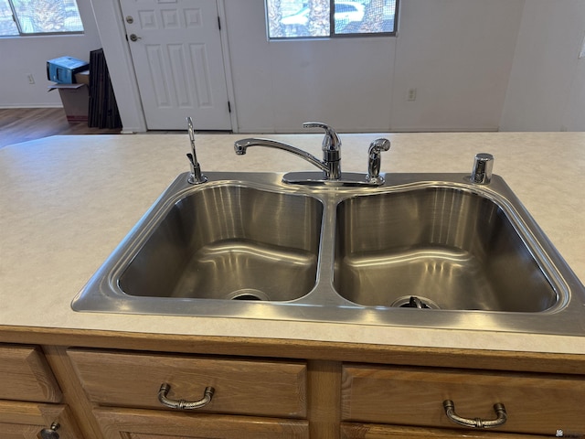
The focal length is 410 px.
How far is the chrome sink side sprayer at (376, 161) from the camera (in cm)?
108.2
